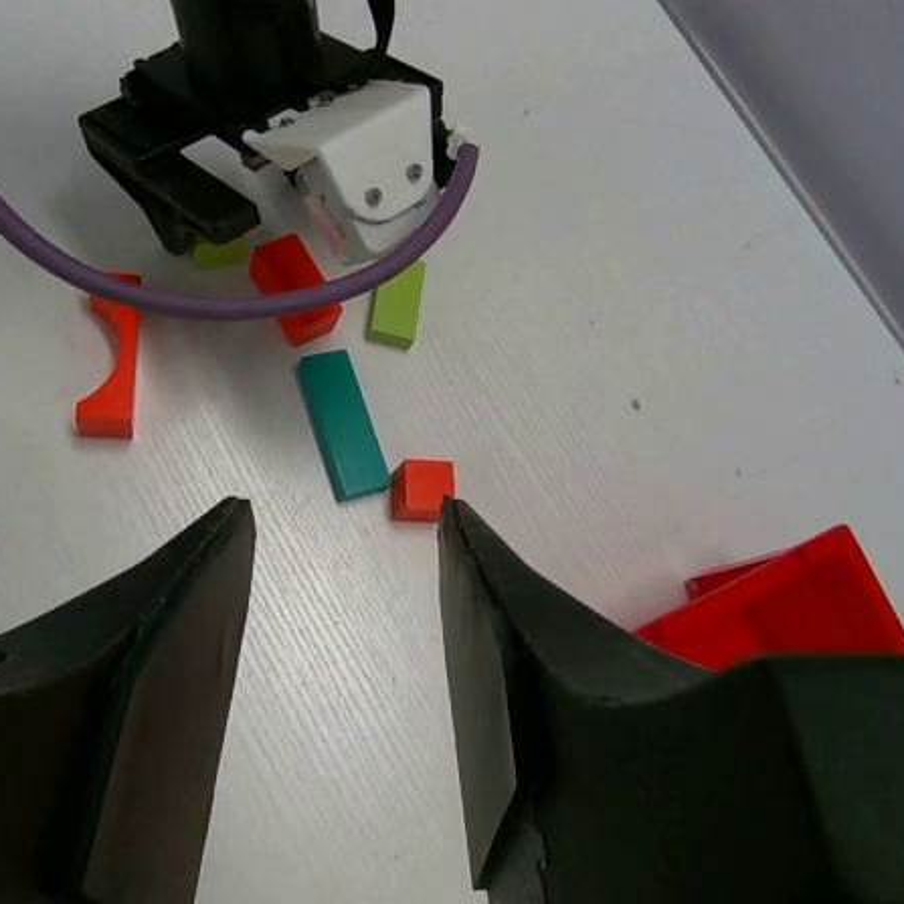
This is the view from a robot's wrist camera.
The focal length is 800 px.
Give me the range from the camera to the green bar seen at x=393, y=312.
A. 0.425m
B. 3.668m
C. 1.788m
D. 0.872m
A
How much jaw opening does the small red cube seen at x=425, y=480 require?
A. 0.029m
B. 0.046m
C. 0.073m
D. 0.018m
A
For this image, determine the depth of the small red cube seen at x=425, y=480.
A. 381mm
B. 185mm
A
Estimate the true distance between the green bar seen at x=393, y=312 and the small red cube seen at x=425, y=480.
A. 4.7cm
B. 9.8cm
B
